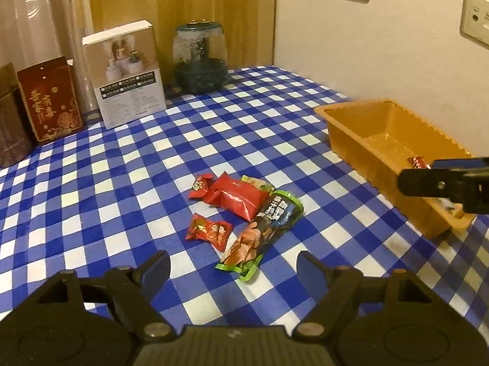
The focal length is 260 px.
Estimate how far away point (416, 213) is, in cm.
26.4
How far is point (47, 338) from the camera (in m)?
0.047
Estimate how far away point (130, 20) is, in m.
0.467
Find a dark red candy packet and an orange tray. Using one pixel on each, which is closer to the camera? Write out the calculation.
Dark red candy packet: pixel (214, 232), depth ≈ 27.2 cm
Orange tray: pixel (374, 135), depth ≈ 43.6 cm
Depths: 27.2 < 43.6
Closer to the camera: dark red candy packet
